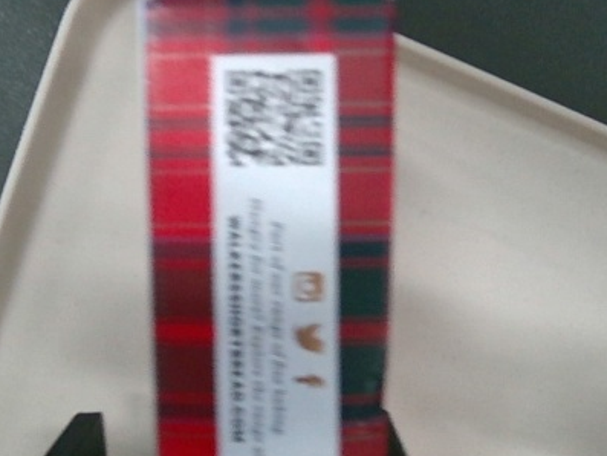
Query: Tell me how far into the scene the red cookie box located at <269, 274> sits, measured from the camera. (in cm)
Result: Roughly 9.9 cm.
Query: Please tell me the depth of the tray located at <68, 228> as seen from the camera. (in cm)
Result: The camera is 18.8 cm from the tray located at <68, 228>.
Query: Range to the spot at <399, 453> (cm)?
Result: It's roughly 12.9 cm from the lens.
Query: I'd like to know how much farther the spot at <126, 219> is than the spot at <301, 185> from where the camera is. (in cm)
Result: Around 9.4 cm, I think.
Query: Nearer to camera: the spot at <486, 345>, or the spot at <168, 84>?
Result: The closer one is the spot at <168, 84>.
